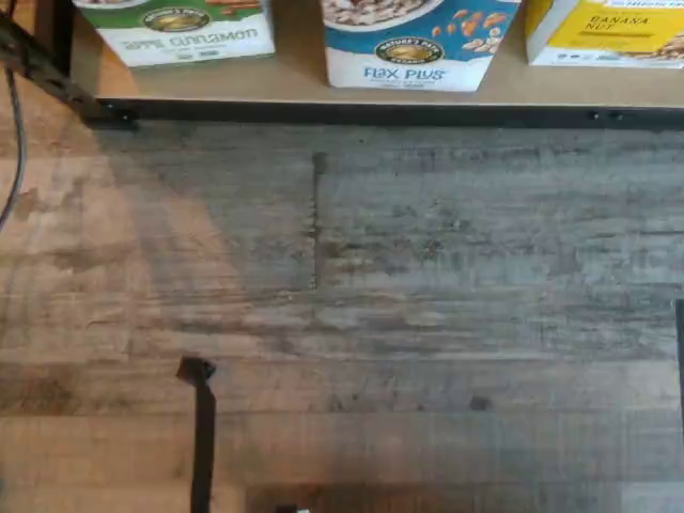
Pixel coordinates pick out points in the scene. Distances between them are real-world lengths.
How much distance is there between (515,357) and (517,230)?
0.397ft

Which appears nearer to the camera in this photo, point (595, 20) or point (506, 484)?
point (595, 20)

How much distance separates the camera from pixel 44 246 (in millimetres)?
626

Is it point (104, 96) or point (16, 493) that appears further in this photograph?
point (16, 493)

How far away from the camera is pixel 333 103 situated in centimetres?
55.0

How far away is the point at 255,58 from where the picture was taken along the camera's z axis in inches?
21.49

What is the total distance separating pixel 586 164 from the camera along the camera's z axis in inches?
24.44

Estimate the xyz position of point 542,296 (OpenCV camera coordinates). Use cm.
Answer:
(18.2, 2.7, 61.5)

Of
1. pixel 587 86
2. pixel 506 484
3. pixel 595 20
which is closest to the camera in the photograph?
pixel 595 20

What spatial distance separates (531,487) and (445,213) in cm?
27.0

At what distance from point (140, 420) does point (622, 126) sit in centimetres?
53.3

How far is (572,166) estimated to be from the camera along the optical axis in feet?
2.037

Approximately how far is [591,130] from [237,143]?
0.341m

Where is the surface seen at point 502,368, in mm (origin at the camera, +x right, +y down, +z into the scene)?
(144, 95, 612)

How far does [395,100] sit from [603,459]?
380 mm

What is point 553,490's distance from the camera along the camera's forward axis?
60.5cm

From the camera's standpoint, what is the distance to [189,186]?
62.6cm

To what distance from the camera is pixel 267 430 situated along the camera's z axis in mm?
614

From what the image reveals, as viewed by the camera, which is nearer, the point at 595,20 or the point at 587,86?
the point at 595,20

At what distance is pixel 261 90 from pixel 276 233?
0.453 ft

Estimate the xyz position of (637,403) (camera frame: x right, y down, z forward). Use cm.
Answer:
(26.8, 12.7, 60.8)

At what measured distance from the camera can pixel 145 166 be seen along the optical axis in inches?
24.72

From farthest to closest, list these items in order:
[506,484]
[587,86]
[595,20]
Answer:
[506,484], [587,86], [595,20]
